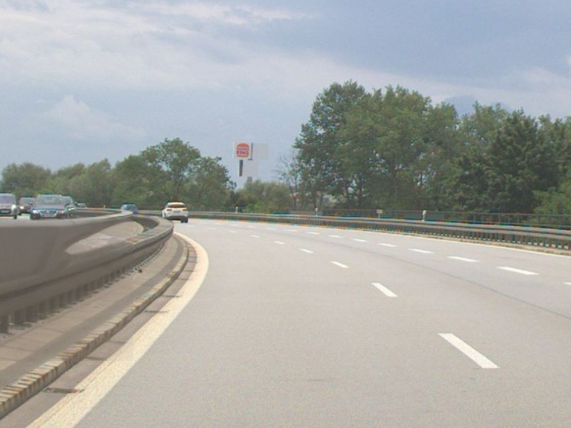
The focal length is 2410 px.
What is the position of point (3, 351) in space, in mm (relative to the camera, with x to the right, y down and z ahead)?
(-2441, 1181, 20933)

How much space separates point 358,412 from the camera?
17.3 m

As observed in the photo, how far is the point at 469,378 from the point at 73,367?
341 cm

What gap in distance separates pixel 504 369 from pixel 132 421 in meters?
5.93

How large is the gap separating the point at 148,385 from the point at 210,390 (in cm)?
89

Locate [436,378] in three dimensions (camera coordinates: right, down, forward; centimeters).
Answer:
(130, 141, 2077)

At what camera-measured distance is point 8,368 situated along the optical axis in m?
19.5

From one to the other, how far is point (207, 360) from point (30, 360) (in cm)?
281

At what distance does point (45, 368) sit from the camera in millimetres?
20120

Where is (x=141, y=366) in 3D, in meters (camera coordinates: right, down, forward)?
(-1.31, 1.38, 21.95)

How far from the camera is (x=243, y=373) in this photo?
829 inches

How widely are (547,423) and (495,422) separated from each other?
1.17ft

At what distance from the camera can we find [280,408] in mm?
17589

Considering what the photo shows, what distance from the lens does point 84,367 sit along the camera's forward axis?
21.3 meters

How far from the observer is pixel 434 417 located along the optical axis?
17.0 metres

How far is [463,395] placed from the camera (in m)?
19.0

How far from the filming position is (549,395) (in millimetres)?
19032
